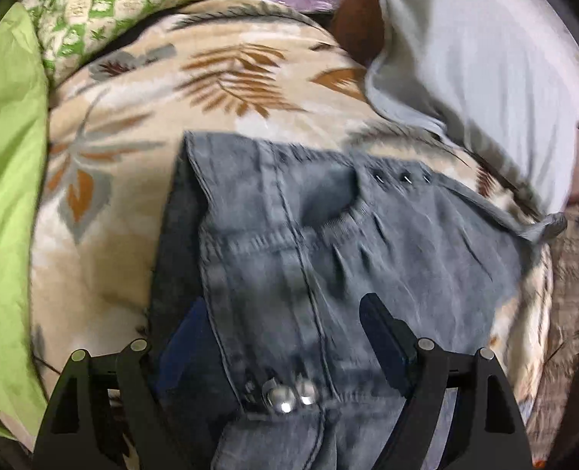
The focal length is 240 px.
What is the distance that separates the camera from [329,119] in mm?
226

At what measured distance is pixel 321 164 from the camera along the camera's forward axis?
18.7 centimetres

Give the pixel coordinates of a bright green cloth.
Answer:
(10, 213)

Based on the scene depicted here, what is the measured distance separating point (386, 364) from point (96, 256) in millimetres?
185

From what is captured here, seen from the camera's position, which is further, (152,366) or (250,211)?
(250,211)

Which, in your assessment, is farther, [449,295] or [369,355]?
[449,295]

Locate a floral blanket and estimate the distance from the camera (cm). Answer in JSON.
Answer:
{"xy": [149, 144], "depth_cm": 16.4}

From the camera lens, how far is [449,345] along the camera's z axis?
0.16 meters

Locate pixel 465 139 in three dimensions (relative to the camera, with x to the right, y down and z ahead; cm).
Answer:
(27.5, -14.7, 26.9)

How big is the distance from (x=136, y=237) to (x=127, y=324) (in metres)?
0.06

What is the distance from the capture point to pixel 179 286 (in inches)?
5.26

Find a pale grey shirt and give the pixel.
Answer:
(466, 72)

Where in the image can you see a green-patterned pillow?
(88,17)

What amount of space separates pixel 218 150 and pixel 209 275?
0.288 ft

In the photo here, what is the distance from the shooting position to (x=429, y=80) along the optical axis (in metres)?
0.21

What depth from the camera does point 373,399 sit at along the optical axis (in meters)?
0.14

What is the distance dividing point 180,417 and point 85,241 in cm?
14.0

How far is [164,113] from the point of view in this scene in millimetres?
176

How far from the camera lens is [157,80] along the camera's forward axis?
0.556 feet

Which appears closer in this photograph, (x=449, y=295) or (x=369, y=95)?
(x=449, y=295)

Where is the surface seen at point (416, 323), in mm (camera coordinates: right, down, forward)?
(99, 69, 154)
